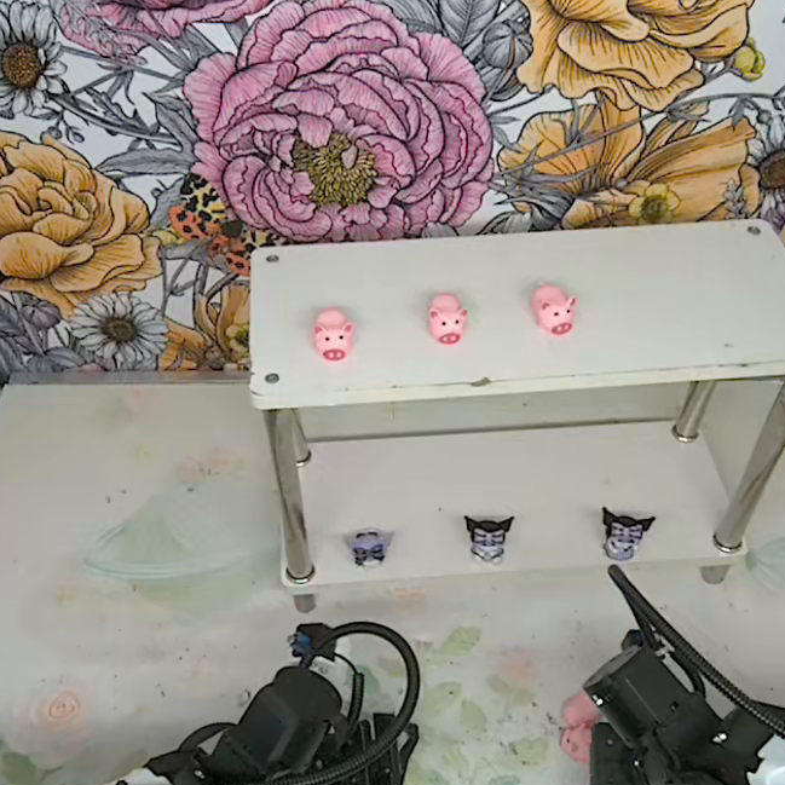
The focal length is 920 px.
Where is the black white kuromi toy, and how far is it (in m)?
(488, 536), 0.937 m
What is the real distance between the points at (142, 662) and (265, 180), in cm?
54.8
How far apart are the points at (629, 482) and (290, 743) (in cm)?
54.1
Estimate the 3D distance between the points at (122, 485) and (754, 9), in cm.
86.0
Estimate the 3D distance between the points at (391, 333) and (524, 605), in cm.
38.5
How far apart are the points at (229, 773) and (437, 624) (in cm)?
35.8
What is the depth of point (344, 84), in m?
0.96
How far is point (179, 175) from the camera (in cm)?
103.2
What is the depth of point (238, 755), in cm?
68.1
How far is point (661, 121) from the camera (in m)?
1.00
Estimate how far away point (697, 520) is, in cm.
102.3
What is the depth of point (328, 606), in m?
1.00
